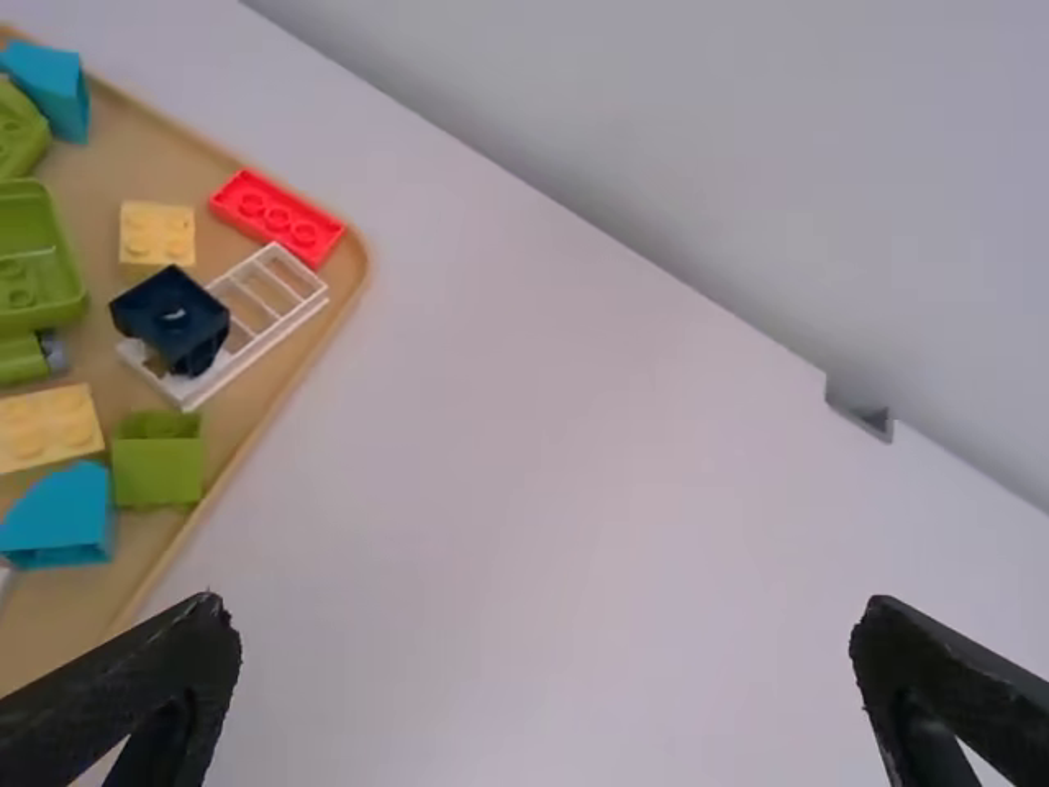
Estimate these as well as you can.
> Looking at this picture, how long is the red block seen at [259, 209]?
6.6 cm
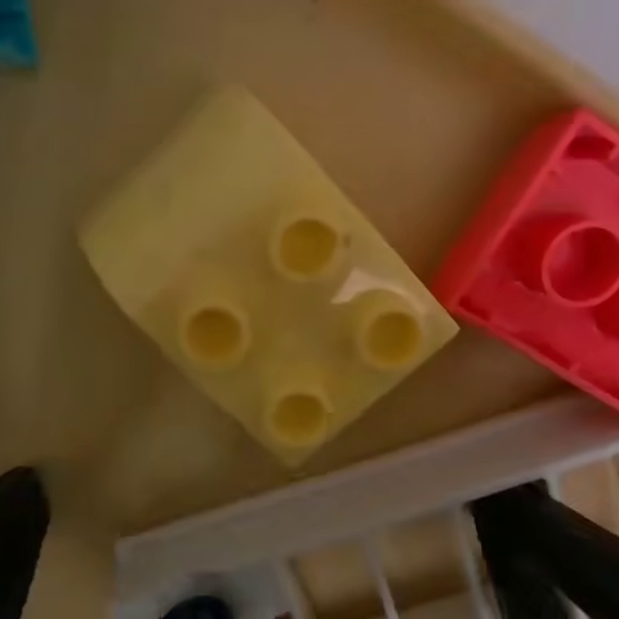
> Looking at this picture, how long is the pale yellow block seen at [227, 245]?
5.0 cm
